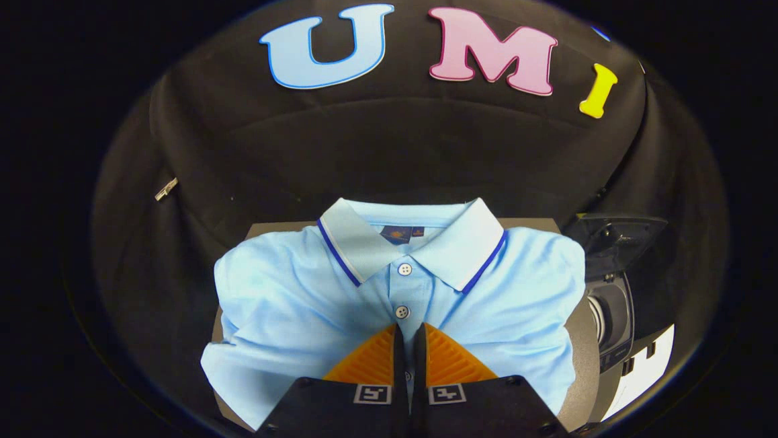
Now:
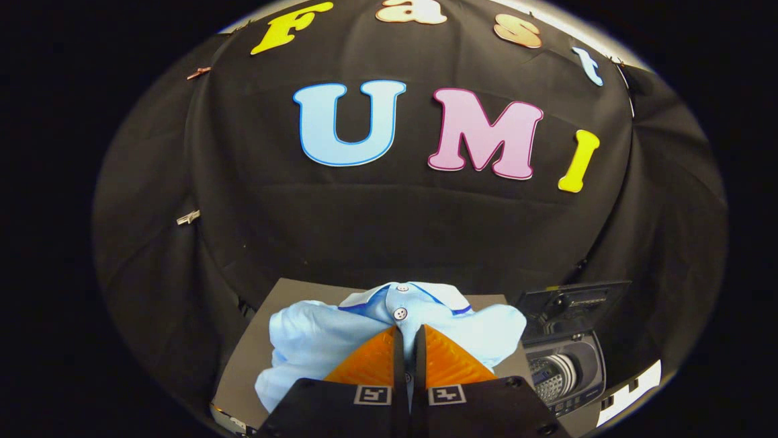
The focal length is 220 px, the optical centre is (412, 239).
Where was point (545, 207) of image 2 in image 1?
[567, 128]
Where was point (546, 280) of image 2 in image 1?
[565, 206]
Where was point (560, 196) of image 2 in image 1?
[582, 119]
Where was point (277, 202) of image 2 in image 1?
[256, 142]
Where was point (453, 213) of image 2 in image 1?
[464, 128]
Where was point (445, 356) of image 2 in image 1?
on the gripper
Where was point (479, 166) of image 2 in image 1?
[491, 77]
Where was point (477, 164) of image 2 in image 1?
[489, 75]
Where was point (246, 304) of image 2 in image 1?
hidden
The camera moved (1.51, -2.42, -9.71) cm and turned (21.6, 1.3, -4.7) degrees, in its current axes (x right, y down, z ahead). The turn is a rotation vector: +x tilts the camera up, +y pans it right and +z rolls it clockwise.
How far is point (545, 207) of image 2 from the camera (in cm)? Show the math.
Same point in image 1: (567, 128)
Lens distortion: too large to triangulate
Depth by eye ≈ 72.1 cm
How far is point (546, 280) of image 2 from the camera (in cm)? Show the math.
Same point in image 1: (565, 206)
Lens distortion: too large to triangulate
Depth by eye ≈ 95.4 cm
